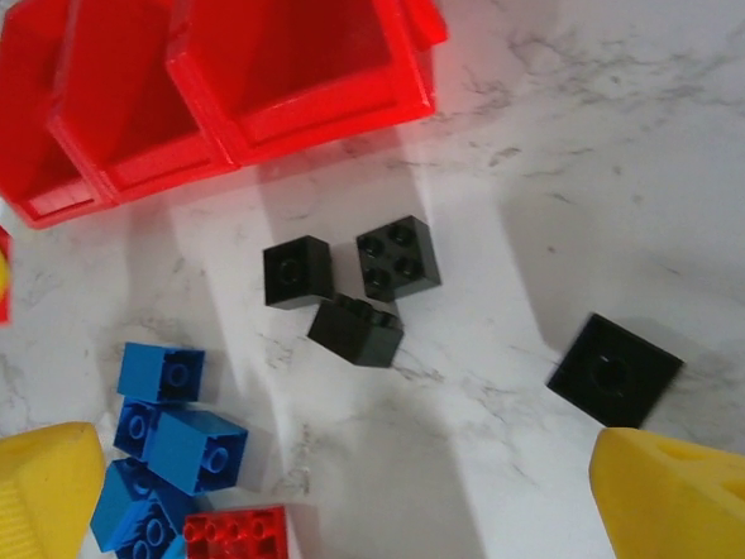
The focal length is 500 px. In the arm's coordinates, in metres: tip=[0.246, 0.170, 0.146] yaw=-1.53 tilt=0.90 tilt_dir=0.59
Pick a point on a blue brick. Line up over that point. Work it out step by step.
Blue brick: pixel (157, 374)
Spot straight below the gripper: (530, 431)
Error right in the picture ≈ -0.196 m
Error up in the picture ≈ 0.027 m
Picture right, in the arm's axes = (cos(yaw), sin(yaw)) = (cos(-1.53), sin(-1.53)) = (0.041, -0.999)
Picture up, in the arm's axes = (-sin(yaw), cos(yaw)) = (0.999, 0.041)
Move = error right · picture right + error up · picture up = -0.196 · (0.041, -0.999) + 0.027 · (0.999, 0.041) = (0.019, 0.197) m
Target = tip + move = (0.246, 0.170) + (0.019, 0.197) = (0.265, 0.367) m
Length of the move = √(0.019² + 0.197²) = 0.198 m
Lined up before moving (within 0.02 m)? 0.198 ≥ 0.02, so no
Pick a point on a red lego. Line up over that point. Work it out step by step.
Red lego: pixel (238, 534)
Spot straight below the gripper: (530, 431)
Error right in the picture ≈ -0.136 m
Error up in the picture ≈ -0.049 m
Picture right, in the arm's axes = (cos(yaw), sin(yaw)) = (cos(-1.53), sin(-1.53)) = (0.041, -0.999)
Picture up, in the arm's axes = (-sin(yaw), cos(yaw)) = (0.999, 0.041)
Move = error right · picture right + error up · picture up = -0.136 · (0.041, -0.999) + (-0.049) · (0.999, 0.041) = (-0.055, 0.134) m
Target = tip + move = (0.246, 0.170) + (-0.055, 0.134) = (0.191, 0.304) m
Length of the move = √((-0.055)² + 0.134²) = 0.145 m
Lined up before moving (within 0.02 m)? 0.145 ≥ 0.02, so no
